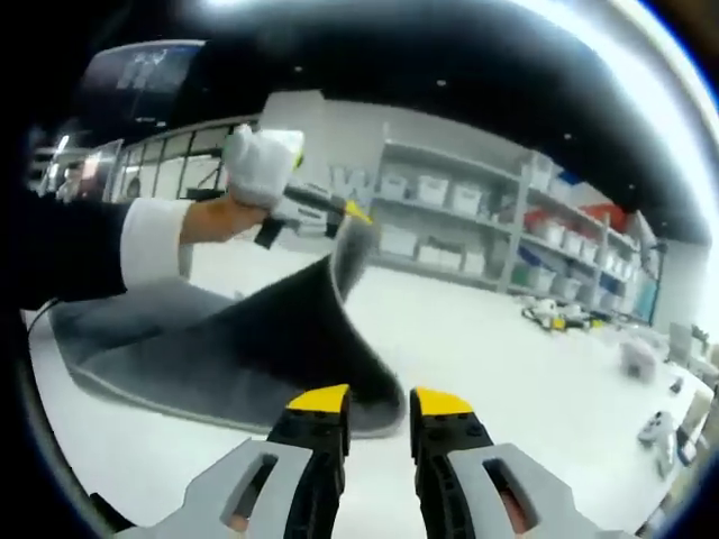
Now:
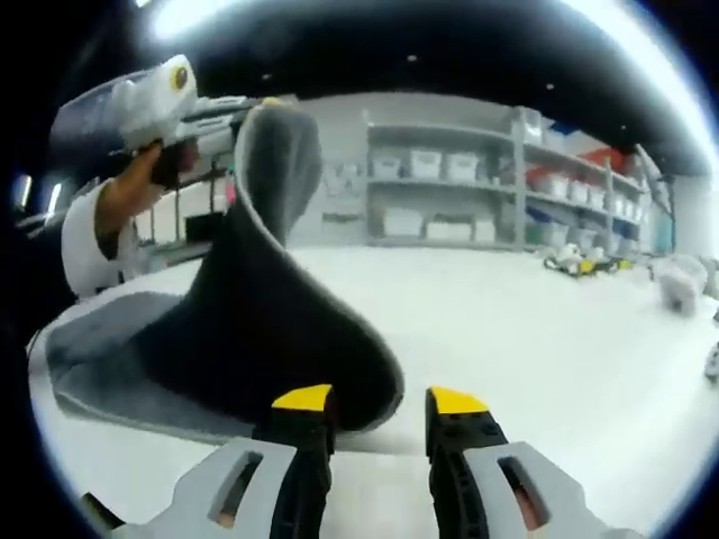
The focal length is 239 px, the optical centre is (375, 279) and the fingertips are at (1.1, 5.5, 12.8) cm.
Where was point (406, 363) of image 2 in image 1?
[401, 379]
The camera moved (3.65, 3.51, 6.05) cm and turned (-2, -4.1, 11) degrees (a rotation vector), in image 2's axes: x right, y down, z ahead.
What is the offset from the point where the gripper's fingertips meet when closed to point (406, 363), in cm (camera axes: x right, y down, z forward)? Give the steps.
Same point in image 1: (401, 379)
Lens distortion: too large to triangulate
Depth by eye ≈ 20.4 cm
Right of the camera ≈ 2.8 cm
Down from the camera ≈ 7.5 cm
From the fingertips = (right, down, depth) − fingertips = (2.8, 7.5, 20.4) − (1.1, 5.5, 12.8) = (1.7, 2.0, 7.6) cm
Between the fingers? no
